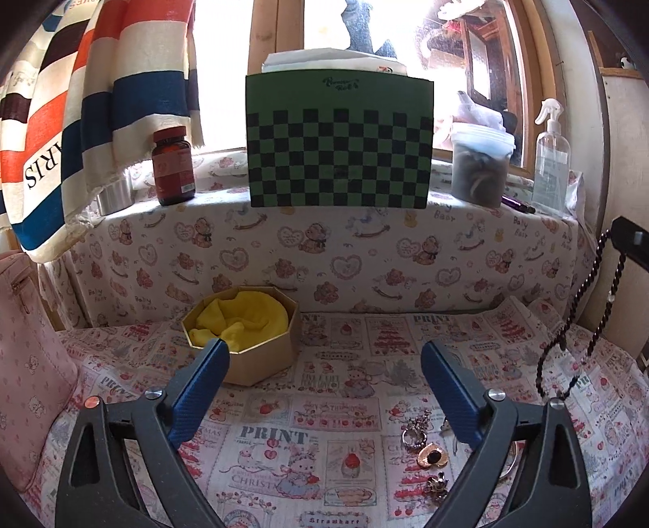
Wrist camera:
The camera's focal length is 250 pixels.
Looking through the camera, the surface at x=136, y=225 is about 260 millimetres away.
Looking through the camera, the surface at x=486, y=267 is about 285 millimetres away.
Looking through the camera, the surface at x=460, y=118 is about 365 millimetres away.
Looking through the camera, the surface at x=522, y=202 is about 280 millimetres away.
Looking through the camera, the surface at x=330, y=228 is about 265 millimetres away.
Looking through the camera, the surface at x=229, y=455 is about 138 millimetres away.
